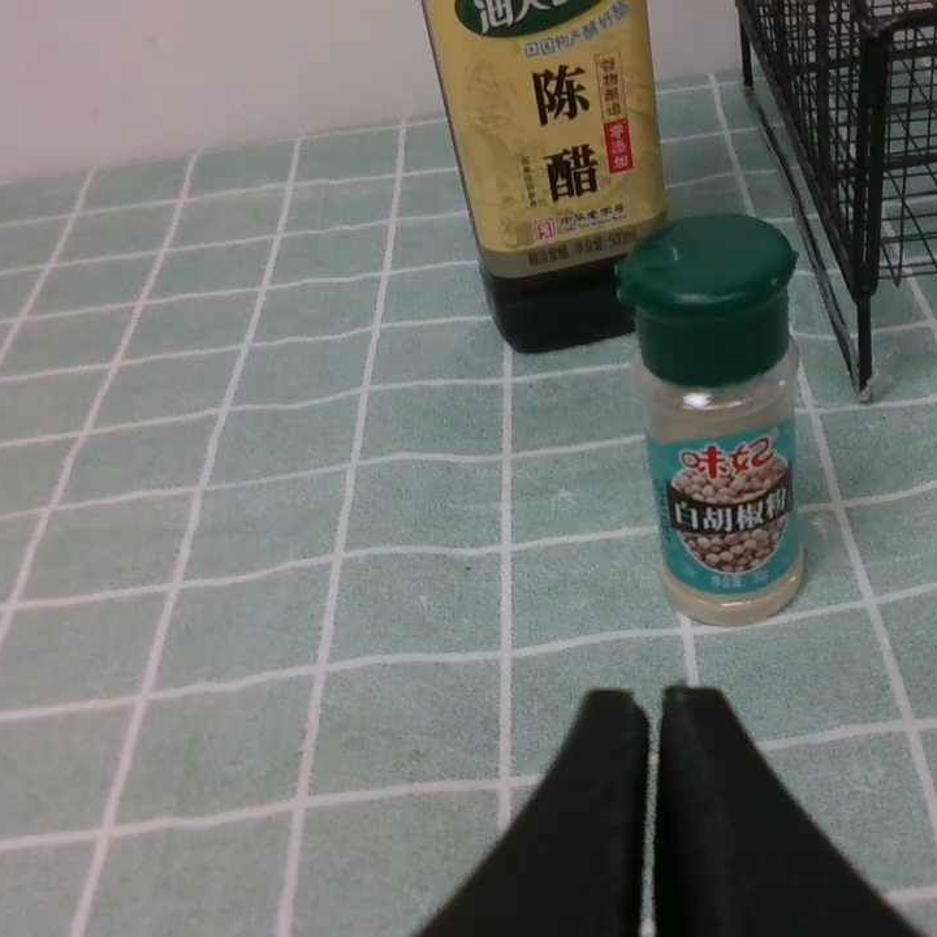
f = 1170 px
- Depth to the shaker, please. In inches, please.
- 10.2 inches or so.
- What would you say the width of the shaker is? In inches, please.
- My estimate is 1.3 inches.
